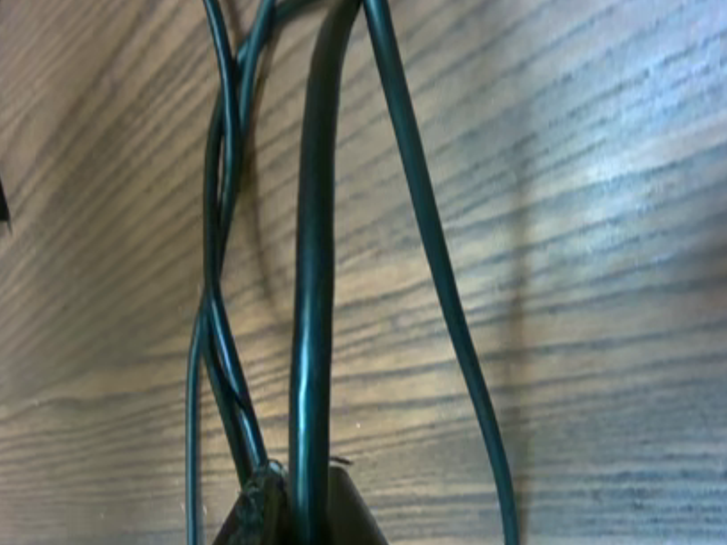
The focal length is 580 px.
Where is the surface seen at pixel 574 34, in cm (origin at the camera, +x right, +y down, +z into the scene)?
(4.8, -5.5, 13.8)

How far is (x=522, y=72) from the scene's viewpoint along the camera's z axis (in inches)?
5.70

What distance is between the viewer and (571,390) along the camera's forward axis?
0.149m

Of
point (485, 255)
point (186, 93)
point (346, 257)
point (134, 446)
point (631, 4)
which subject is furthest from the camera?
point (134, 446)

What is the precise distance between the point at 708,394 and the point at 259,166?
0.138 metres

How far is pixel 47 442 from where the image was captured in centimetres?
27.2

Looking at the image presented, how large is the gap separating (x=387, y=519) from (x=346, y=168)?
0.109 meters

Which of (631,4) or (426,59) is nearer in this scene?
(631,4)

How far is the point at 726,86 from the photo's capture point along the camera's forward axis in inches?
4.96

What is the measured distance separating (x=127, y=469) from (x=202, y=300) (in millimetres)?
98

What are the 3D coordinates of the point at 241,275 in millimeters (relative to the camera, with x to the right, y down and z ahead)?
(-42, 1, 196)

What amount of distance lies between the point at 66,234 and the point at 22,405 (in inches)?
4.02

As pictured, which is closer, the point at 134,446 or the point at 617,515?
the point at 617,515

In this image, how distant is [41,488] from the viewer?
0.919 feet

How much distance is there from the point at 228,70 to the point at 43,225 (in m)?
0.130

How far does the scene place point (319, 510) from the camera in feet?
0.229

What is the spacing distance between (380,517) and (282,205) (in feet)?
0.339

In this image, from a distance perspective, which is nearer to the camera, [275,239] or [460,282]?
[460,282]

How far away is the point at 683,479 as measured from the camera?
0.139m

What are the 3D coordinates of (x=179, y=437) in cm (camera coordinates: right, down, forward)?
(-7.3, 6.6, 22.3)

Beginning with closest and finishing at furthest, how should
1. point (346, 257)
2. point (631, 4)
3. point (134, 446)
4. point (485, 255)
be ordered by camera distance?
point (631, 4) → point (485, 255) → point (346, 257) → point (134, 446)

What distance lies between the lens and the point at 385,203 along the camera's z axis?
6.58 inches

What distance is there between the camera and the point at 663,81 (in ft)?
0.430
